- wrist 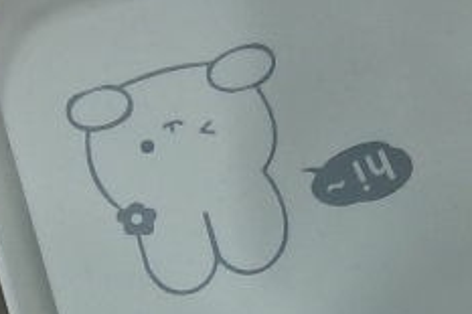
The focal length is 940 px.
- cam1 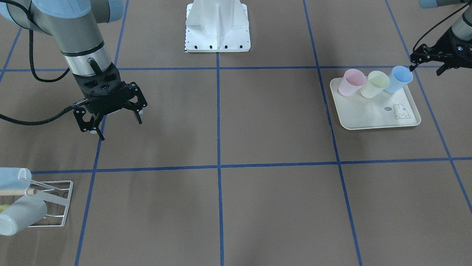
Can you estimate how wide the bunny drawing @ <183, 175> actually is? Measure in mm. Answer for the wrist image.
49
